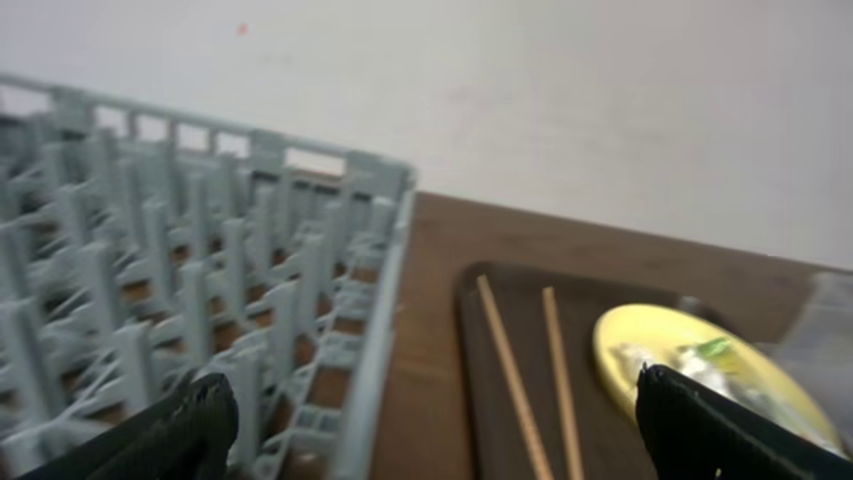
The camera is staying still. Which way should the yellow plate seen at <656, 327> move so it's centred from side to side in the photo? Left.
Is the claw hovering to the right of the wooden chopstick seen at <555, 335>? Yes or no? No.
